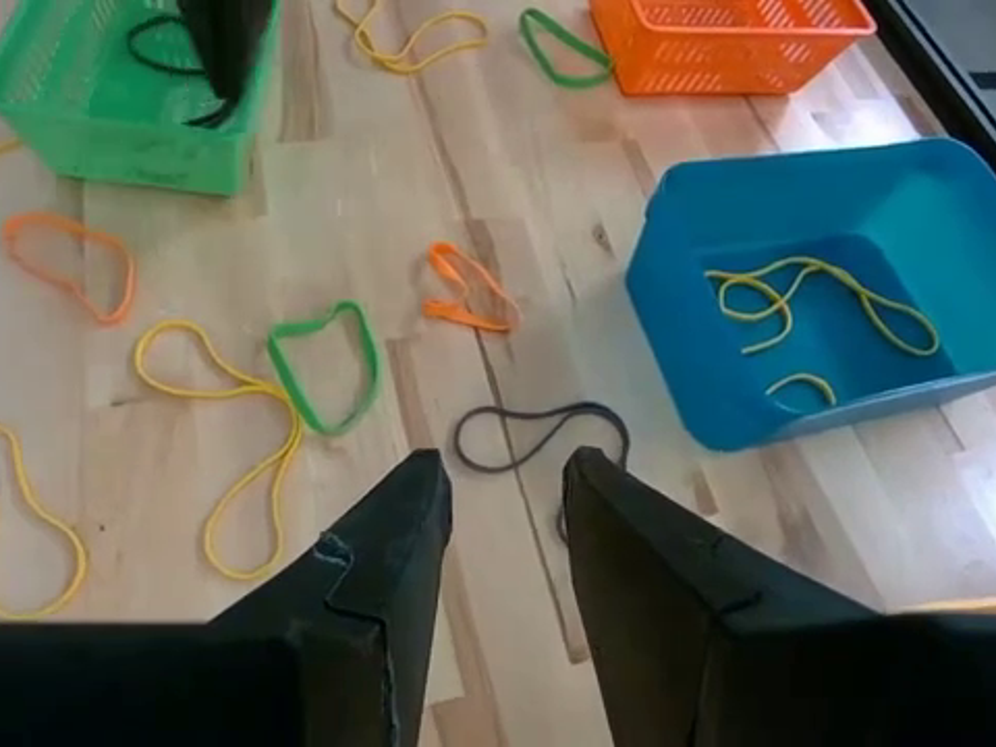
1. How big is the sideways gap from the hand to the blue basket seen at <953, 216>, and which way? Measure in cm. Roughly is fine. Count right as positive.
25
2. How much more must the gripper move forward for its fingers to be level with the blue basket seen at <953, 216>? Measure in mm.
261
